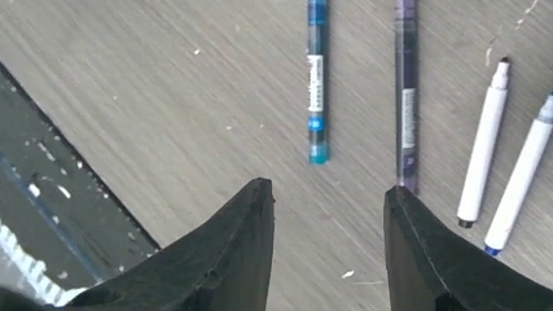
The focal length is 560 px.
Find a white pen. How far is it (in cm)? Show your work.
Pixel: (499, 87)
Edge pixels: (464, 227), (504, 57)
Apparent size = sqrt((504 - 464)^2 + (227 - 57)^2) = 175 px
True size ≈ 8.5 cm
Depth = focal length * true size / apparent size = 560 * 8.5 / 175 = 27.2 cm
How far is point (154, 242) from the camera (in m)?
0.385
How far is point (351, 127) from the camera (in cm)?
30.3
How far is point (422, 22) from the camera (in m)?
0.275
